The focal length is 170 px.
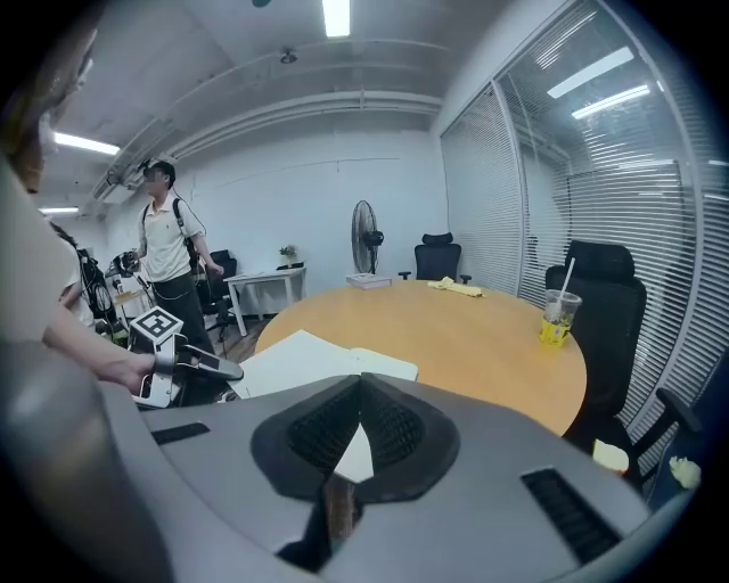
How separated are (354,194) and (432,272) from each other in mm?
1389

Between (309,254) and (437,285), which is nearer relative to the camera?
(437,285)

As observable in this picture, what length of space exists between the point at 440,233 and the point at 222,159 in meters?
3.419

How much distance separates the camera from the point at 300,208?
208.5cm

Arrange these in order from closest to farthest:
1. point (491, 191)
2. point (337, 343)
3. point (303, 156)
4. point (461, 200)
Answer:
point (337, 343), point (491, 191), point (461, 200), point (303, 156)

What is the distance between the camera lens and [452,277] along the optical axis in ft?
5.495

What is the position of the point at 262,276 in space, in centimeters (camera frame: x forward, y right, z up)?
(175.3, -112.1, 12.6)

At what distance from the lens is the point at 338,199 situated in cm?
207.7

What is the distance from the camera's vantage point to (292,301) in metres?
1.844

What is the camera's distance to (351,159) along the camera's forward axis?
196.3 cm

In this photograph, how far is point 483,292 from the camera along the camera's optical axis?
0.713 metres

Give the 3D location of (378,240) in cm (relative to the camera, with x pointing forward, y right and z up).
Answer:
(172.9, 16.3, 48.2)

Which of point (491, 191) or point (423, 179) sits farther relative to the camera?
point (423, 179)

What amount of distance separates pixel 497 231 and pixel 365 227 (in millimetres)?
1279

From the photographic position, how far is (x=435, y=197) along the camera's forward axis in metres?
2.025

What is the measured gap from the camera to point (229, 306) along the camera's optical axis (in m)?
2.000

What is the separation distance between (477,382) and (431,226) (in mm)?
2217

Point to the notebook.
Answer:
[309, 359]

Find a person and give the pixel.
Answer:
(169, 256)
